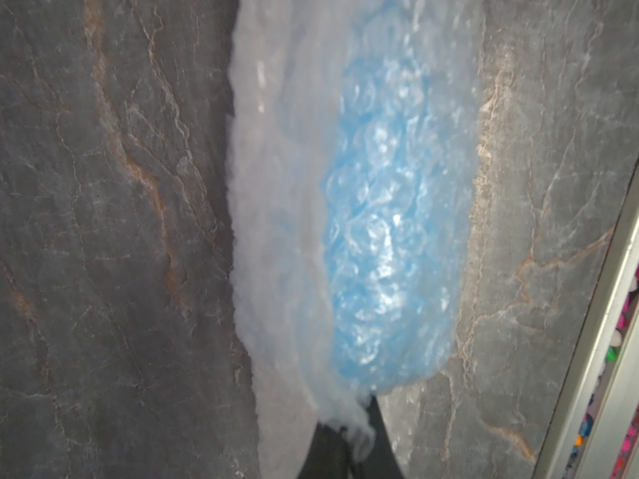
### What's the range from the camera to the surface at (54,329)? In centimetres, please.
18.7 centimetres

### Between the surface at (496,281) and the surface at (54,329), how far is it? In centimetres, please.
27.4 centimetres

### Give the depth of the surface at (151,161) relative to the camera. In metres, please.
0.160 metres

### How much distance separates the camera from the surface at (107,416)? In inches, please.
7.7 inches

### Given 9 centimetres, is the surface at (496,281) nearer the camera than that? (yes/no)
no

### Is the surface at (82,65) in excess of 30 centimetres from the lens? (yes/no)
no

